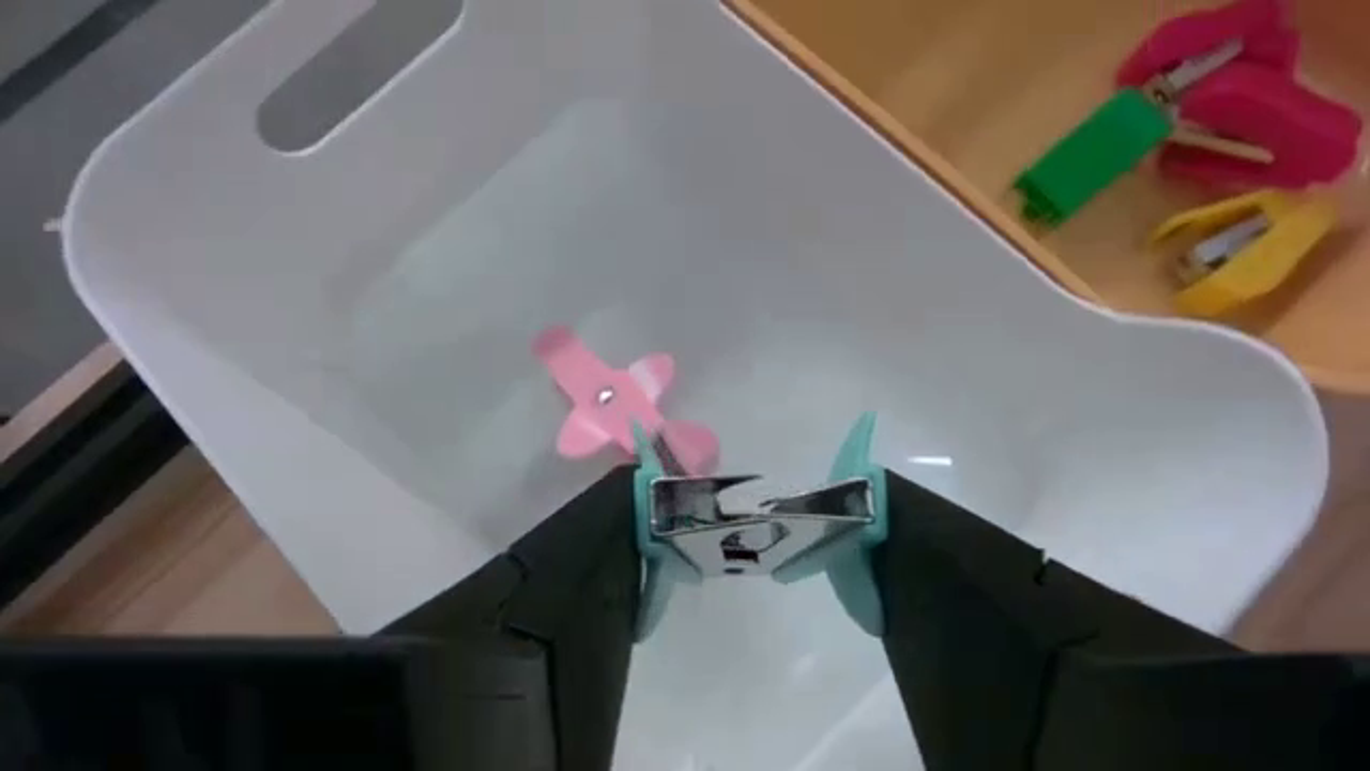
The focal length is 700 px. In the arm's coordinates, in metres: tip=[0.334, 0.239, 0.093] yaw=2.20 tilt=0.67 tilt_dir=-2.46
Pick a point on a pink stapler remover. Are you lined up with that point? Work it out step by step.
Pink stapler remover: at (611, 395)
Going straight down, the gripper lands at: (753, 512)
Gap right in the image ≈ -0.029 m
Gap up in the image ≈ 0.032 m
Image right, in the arm's axes = (cos(yaw), sin(yaw)) = (cos(2.20), sin(2.20)) = (-0.589, 0.808)
Image up, in the arm's axes = (-sin(yaw), cos(yaw)) = (-0.808, -0.589)
Move = gap right × image right + gap up × image up = -0.029 × (-0.589, 0.808) + 0.032 × (-0.808, -0.589) = (-0.009, -0.042) m
Goal = tip + move = (0.334, 0.239) + (-0.009, -0.042) = (0.325, 0.197) m
Distance to move = √((-0.009)² + (-0.042)²) = 0.043 m
Lined up (within 0.02 m)? 0.043 ≥ 0.02, so no
